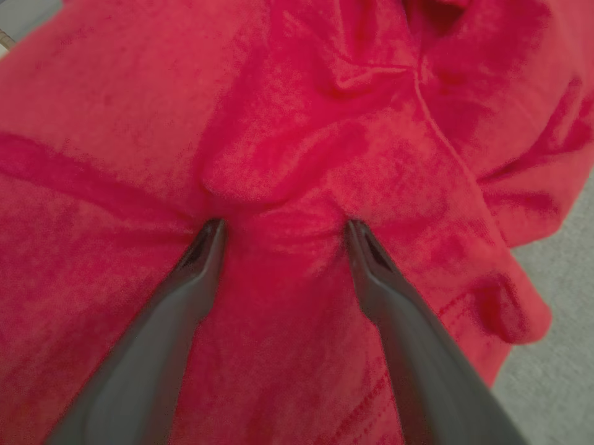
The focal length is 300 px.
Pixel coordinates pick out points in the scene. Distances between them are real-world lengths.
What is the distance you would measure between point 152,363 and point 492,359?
0.337 ft

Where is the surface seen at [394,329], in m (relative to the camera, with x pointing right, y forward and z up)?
(0.023, 0.073, -0.025)

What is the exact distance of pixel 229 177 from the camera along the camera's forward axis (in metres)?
0.090

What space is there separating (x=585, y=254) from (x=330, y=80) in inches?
4.51

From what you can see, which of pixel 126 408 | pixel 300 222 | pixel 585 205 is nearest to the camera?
pixel 126 408

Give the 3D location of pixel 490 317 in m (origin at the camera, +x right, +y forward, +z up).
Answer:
(0.063, 0.102, -0.031)

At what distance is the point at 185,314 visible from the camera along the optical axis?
73mm

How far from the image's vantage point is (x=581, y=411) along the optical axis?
10.7 cm

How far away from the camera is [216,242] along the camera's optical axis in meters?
0.090

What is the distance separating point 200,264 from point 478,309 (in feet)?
0.298

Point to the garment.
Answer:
[309, 123]

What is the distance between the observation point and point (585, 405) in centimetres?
10.8

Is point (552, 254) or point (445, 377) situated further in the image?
point (552, 254)

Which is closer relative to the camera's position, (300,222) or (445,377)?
(445,377)

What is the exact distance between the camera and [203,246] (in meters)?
0.089

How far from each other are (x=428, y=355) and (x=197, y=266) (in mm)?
59

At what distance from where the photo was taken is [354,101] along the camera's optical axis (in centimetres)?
10.7

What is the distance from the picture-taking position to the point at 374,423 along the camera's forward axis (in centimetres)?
9.3
